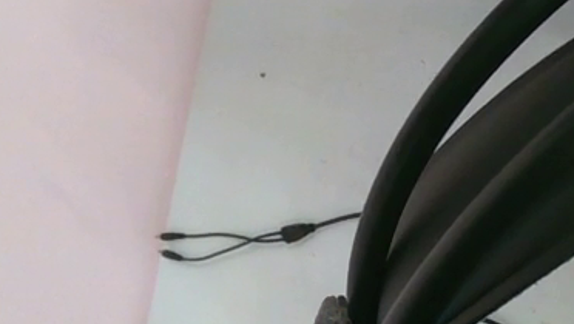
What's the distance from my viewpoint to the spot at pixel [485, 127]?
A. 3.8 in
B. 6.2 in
A. 3.8 in
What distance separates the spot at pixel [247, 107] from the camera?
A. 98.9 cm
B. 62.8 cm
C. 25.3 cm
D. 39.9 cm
B. 62.8 cm
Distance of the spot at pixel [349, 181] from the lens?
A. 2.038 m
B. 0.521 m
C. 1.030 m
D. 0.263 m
B. 0.521 m
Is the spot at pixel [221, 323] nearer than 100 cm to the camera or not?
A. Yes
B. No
A. Yes
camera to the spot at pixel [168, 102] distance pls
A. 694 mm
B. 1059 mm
A. 694 mm
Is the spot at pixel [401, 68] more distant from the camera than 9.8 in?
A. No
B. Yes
B. Yes
